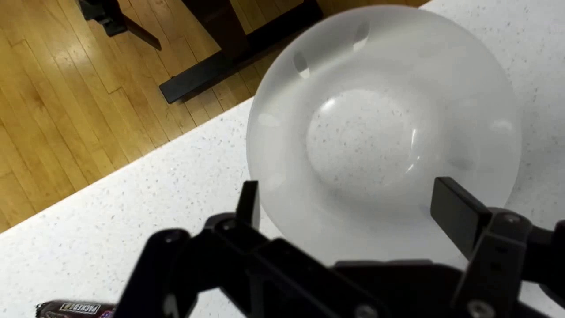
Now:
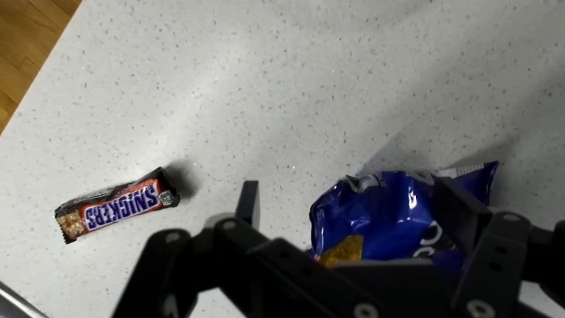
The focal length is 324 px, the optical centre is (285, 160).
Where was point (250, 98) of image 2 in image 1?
hidden
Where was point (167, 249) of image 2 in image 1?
on the gripper
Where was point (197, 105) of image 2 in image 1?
hidden
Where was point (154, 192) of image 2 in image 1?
out of view
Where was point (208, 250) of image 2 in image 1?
on the gripper
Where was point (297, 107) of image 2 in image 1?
hidden
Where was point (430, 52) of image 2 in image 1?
hidden
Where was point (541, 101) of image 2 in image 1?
out of view
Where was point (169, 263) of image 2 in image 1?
on the gripper
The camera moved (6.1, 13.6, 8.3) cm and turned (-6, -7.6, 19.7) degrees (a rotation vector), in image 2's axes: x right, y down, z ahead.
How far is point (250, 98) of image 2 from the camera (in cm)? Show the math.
In image 1: hidden, so can't triangulate
Estimated depth ≈ 26.1 cm
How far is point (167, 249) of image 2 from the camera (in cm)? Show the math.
In image 1: it moves with the camera, so can't triangulate
Estimated depth ≈ 10.1 cm
